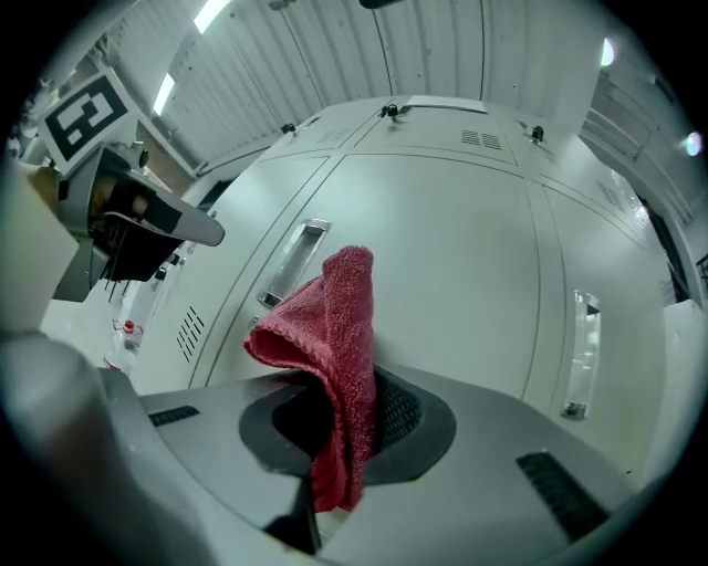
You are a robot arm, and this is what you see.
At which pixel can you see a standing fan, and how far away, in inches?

not in view

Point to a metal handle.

<293, 263>

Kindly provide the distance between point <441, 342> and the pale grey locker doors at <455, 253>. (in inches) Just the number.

2.8

